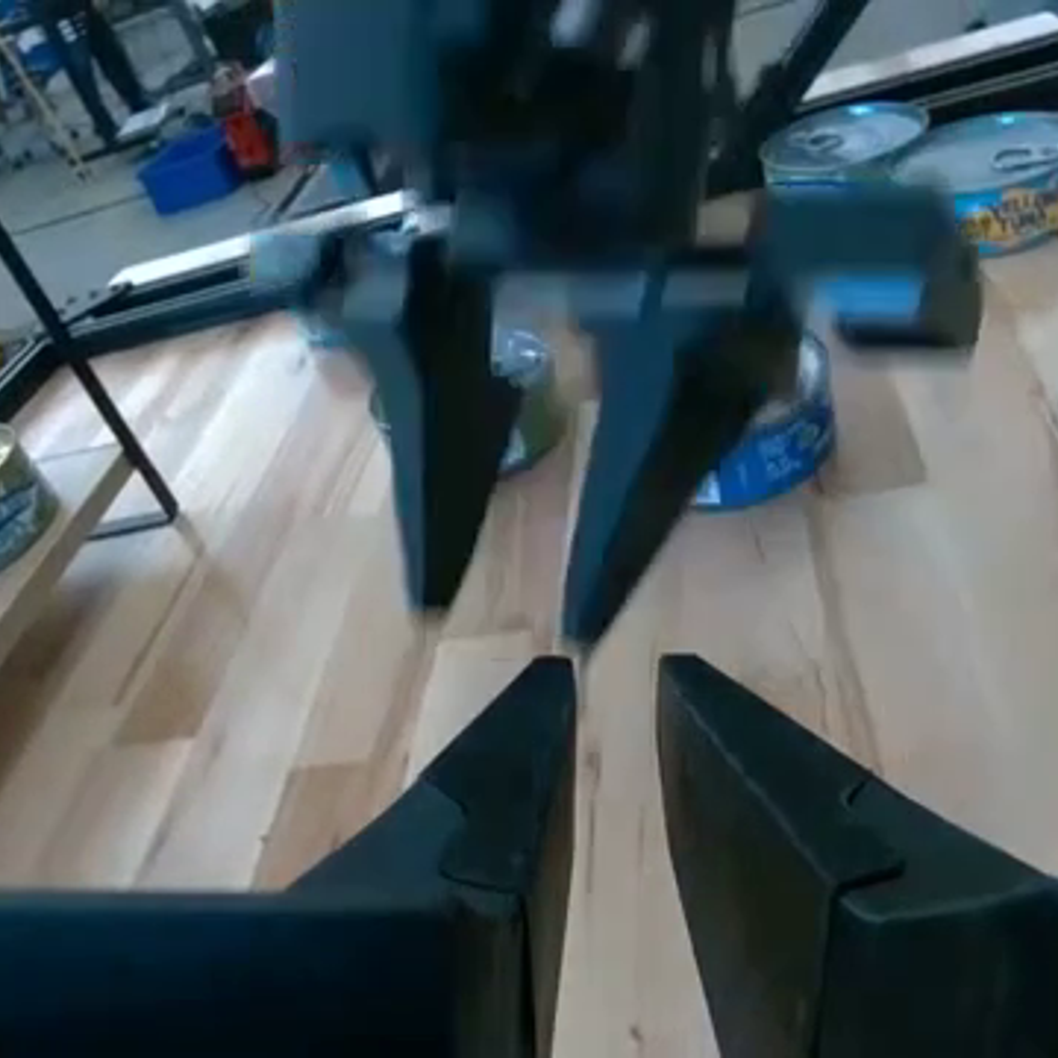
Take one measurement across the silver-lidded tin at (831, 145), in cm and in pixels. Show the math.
True size ≈ 8.3 cm
Opposite edges: (763, 157), (925, 130)
Size in pixels = √((925 - 763)² + (157 - 130)²) = 164 px
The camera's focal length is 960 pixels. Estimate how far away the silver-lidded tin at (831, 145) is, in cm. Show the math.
Distance from the camera = focal length × true size / size in pixels = 960 × 8.3 / 164 = 48.6 cm
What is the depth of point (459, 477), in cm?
24.2
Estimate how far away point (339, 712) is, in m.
0.326
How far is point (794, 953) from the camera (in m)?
0.066
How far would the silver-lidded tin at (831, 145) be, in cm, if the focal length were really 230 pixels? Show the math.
Distance from the camera = focal length × true size / size in pixels = 230 × 8.3 / 164 = 11.6 cm
